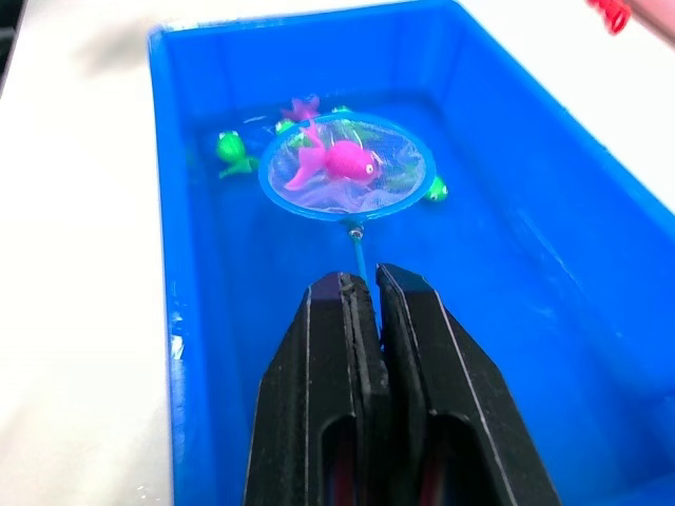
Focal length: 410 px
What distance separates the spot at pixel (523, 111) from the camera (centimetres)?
It's 22.4 cm away.
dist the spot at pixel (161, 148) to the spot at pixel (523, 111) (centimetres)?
It's about 18.9 cm.
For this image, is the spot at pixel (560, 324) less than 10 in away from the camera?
yes
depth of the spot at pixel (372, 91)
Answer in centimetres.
Roughly 30.0 cm from the viewpoint.
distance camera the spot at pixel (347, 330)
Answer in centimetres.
I'd estimate 6.8 cm.
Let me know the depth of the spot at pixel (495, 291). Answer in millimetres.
It's 219 mm away.
